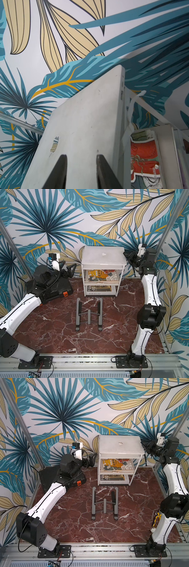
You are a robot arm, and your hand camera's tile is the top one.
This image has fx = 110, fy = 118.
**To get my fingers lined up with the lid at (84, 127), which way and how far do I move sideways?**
Estimate: 0.4 cm right.

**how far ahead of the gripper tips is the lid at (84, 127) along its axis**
6.2 cm from the fingertips.

